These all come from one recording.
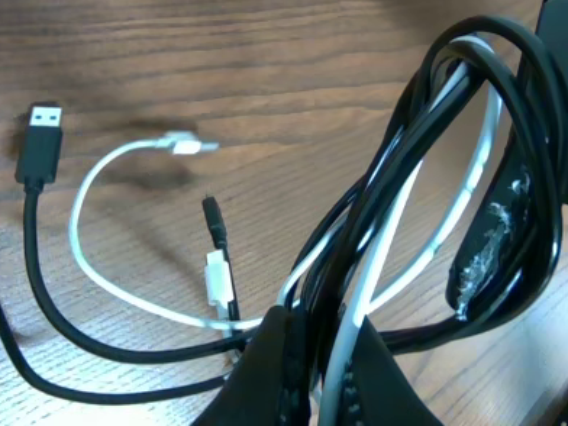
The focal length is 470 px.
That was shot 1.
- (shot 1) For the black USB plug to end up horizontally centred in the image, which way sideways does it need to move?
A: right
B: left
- A
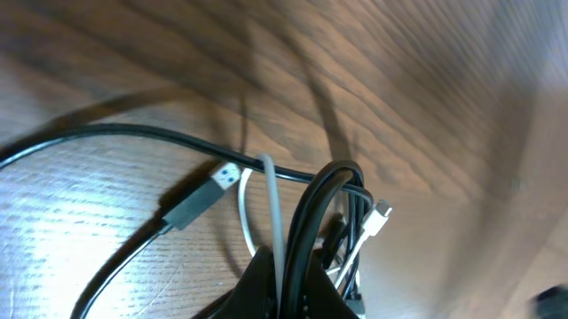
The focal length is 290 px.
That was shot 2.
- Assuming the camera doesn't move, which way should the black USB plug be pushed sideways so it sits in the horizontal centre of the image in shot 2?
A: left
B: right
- B
